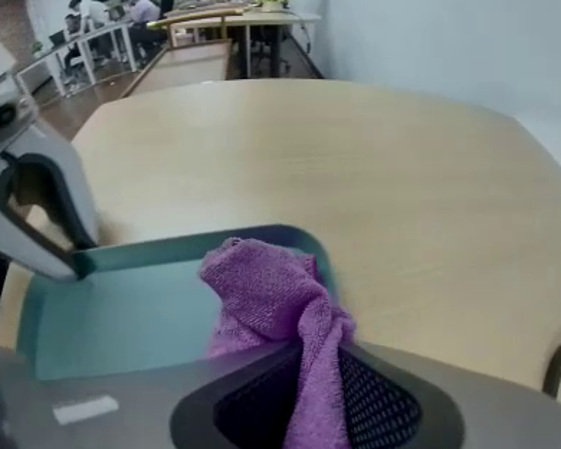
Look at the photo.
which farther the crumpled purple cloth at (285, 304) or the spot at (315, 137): the spot at (315, 137)
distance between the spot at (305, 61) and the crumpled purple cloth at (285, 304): 288.2 cm
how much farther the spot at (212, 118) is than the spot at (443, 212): 9.8 cm
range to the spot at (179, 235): 17.9 cm
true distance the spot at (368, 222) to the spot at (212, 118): 23.9 cm
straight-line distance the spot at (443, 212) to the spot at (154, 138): 34.6 cm
